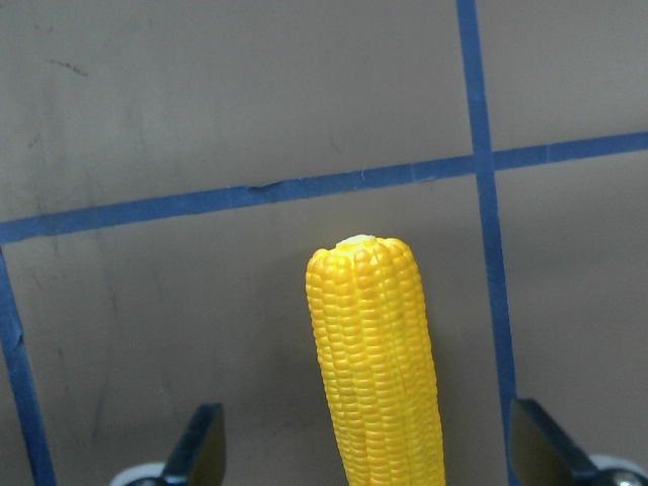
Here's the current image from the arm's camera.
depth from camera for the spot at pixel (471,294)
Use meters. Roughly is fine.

About 0.24 m from the camera.

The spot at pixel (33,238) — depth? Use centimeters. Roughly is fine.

The depth is 21 cm.

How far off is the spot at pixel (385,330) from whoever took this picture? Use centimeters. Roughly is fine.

Somewhere near 19 cm.

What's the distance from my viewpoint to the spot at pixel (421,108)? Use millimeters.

The depth is 230 mm.

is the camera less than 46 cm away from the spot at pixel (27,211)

Yes

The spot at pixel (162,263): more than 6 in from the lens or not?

Yes

